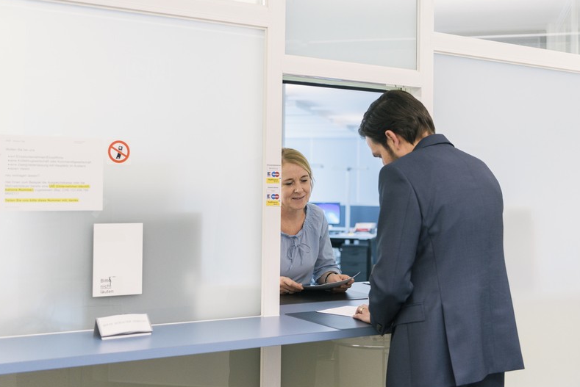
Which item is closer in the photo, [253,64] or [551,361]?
[253,64]

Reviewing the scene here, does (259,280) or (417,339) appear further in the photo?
(259,280)

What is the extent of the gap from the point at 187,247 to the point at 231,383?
51cm

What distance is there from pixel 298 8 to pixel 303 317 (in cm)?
117

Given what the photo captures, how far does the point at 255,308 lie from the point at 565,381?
1.65 meters

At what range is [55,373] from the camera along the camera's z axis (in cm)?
185

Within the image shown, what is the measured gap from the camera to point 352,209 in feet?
36.8

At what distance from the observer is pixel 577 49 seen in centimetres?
295

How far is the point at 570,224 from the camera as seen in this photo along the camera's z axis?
288cm

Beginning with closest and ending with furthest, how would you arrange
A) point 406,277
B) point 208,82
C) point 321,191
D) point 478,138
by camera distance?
point 406,277
point 208,82
point 478,138
point 321,191

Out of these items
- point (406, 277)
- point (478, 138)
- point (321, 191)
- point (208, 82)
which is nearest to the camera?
point (406, 277)

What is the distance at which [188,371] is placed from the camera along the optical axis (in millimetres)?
2034

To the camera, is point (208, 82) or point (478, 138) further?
point (478, 138)

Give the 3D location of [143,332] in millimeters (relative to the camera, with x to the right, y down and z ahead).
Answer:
(-453, 430, 1837)

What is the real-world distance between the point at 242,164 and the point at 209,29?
1.63 feet

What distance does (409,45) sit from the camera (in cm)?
251

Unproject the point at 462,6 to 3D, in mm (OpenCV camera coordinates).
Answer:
(770, -836, 2672)

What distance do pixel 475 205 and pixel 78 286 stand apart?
1.26 m

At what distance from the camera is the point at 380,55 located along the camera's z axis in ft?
8.00

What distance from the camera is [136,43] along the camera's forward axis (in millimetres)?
1993

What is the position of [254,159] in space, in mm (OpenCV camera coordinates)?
(-129, -124, 2178)

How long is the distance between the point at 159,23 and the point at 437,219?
1133 millimetres

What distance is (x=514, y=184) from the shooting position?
9.03ft
